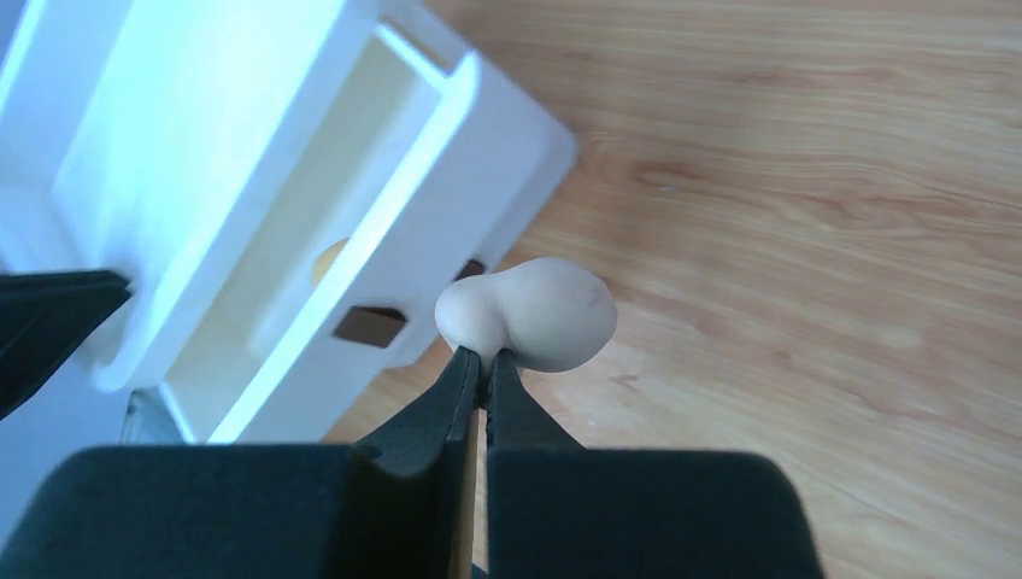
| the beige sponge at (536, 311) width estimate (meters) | 0.030 |
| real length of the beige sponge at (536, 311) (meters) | 0.047 |
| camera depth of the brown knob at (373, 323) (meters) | 0.269 |
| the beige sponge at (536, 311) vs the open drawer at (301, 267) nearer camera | beige sponge |
